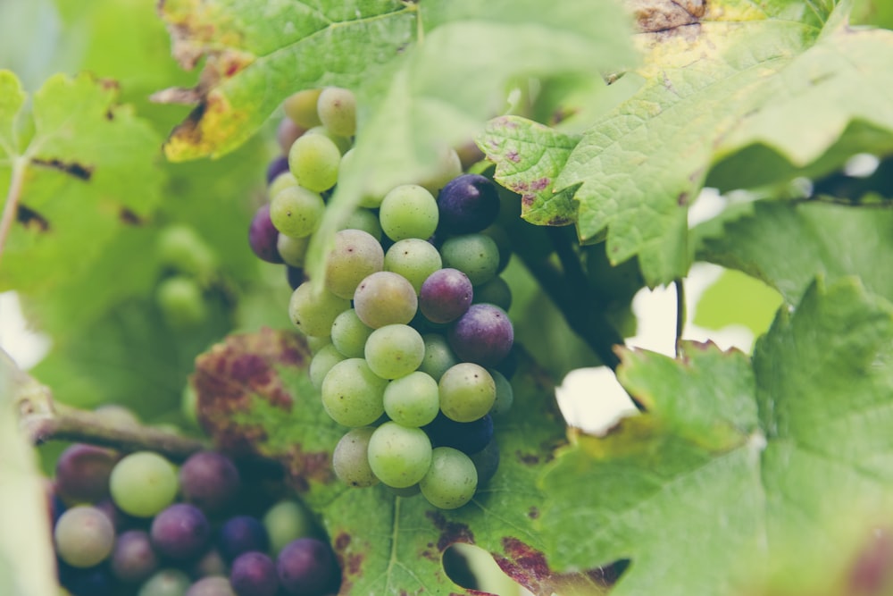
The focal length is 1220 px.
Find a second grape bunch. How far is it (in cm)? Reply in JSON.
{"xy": [396, 309], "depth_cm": 27.4}
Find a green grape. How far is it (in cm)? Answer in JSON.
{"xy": [353, 393], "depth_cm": 27.7}
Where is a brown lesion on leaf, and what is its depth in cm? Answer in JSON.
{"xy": [67, 168], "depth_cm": 36.0}
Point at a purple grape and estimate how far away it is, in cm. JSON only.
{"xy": [461, 433], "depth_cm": 28.0}
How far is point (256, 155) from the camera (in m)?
0.427
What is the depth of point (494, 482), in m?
0.295
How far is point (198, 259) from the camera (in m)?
0.422
